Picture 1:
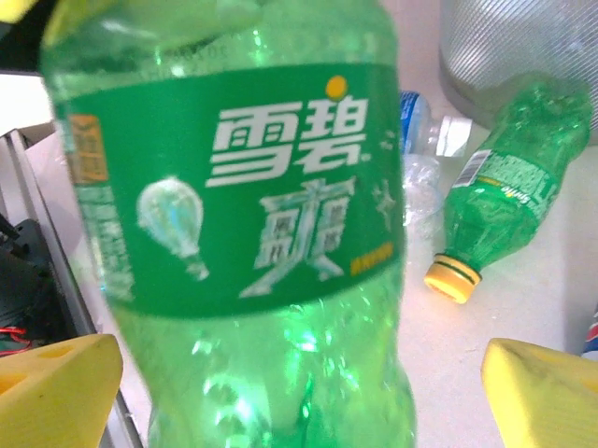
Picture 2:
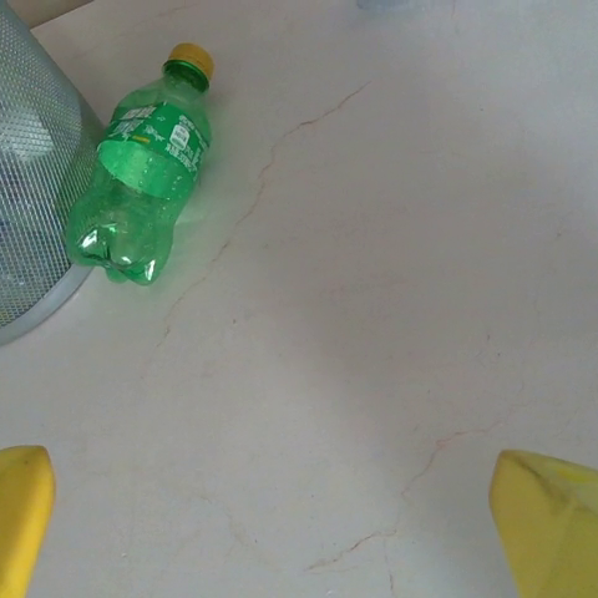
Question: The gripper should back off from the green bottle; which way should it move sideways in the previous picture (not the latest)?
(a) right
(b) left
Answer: (b)

